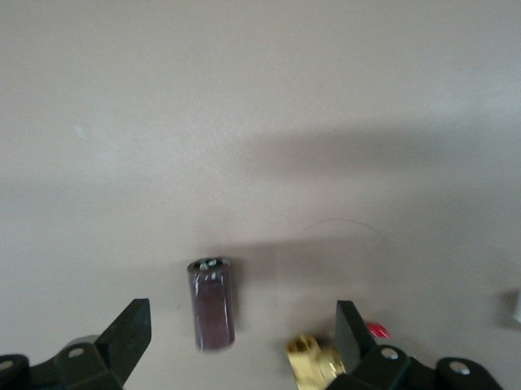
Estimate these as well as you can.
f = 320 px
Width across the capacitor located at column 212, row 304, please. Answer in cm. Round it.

3

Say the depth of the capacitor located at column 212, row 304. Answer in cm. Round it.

22

